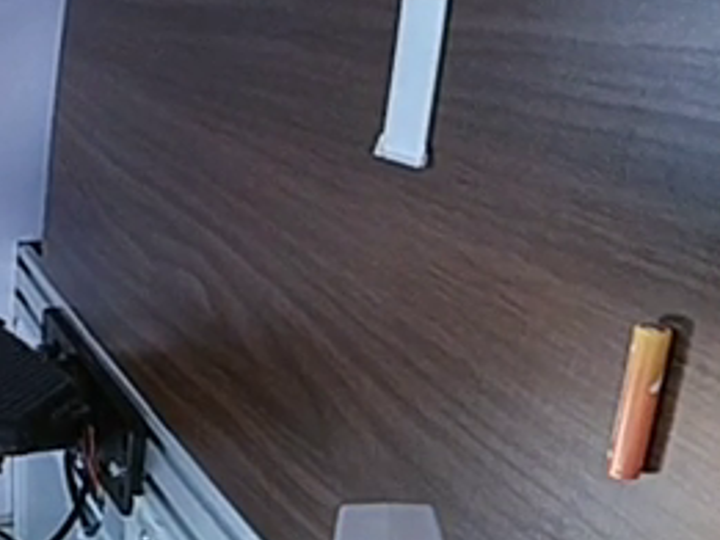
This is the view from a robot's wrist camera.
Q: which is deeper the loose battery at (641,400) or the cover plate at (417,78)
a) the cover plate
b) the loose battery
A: a
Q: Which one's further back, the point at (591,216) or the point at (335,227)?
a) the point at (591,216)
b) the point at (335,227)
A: b
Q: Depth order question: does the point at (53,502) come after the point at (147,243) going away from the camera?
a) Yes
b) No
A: a
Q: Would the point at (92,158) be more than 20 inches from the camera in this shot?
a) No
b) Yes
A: b
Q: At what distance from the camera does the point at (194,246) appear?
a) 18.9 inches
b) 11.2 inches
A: a
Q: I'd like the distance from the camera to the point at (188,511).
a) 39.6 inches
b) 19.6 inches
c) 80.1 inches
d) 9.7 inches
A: b
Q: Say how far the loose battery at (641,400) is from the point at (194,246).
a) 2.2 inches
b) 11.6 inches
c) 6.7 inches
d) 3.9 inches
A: b
